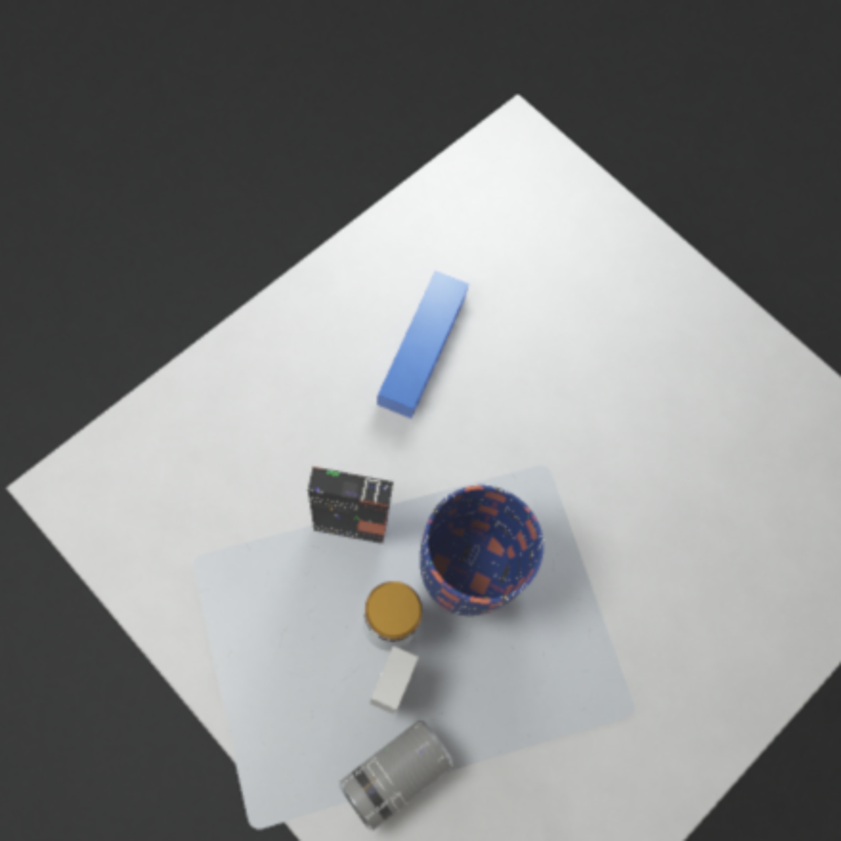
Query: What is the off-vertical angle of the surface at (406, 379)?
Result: ~90 degrees
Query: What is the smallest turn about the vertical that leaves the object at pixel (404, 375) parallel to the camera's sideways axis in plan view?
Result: ~68 degrees
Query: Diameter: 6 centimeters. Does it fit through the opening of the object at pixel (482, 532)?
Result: yep
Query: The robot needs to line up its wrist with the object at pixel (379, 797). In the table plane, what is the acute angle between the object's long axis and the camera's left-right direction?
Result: ~37 degrees
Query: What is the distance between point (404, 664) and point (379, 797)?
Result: ~15 centimeters
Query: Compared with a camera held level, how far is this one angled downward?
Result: ~69 degrees
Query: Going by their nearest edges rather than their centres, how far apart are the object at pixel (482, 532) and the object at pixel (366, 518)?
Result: ~4 centimeters
